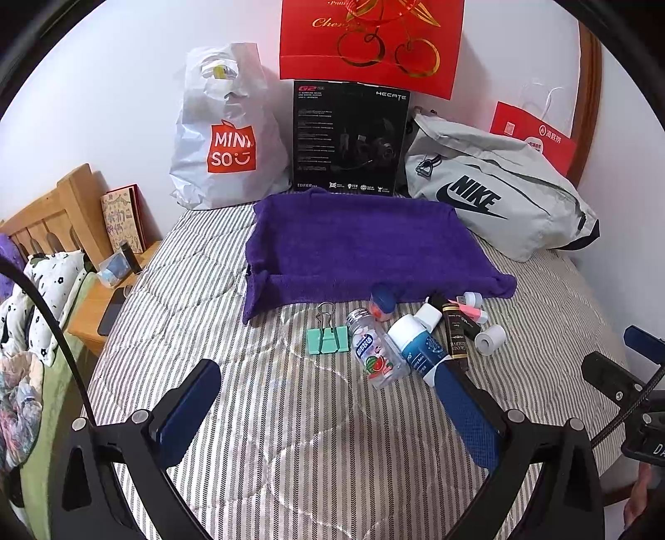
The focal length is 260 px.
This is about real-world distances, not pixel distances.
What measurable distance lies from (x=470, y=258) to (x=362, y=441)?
0.310 meters

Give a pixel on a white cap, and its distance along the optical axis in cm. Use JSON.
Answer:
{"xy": [491, 339], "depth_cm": 24.3}

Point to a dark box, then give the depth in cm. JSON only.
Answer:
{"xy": [455, 335], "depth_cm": 25.3}

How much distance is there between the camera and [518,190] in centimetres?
32.5

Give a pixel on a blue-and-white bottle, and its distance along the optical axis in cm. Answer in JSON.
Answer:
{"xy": [420, 345], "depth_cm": 23.3}

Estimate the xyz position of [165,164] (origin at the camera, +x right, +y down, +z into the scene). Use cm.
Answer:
(-43.6, -33.0, 52.1)

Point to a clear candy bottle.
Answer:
[376, 353]

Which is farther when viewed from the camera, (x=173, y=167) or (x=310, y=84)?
(x=173, y=167)

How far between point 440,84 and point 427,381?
0.476 metres

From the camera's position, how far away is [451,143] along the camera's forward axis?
37.3 centimetres

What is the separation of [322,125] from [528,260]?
48.2 centimetres

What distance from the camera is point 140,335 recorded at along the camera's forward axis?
25.5 cm

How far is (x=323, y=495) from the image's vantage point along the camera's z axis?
0.160 m

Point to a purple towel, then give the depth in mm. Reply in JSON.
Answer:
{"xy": [366, 245], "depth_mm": 379}

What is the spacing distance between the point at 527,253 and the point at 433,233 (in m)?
0.196

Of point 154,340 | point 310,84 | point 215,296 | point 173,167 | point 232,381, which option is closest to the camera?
point 232,381

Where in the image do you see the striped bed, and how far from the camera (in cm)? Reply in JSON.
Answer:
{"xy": [291, 416], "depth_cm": 21.0}

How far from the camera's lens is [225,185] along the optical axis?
1.334 ft

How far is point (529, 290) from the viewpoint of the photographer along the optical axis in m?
0.336

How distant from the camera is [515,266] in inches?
15.06

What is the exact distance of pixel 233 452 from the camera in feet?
0.595

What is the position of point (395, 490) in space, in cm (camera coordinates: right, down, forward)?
(5.8, 17.3, 16.2)

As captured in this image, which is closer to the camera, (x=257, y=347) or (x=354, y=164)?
(x=257, y=347)
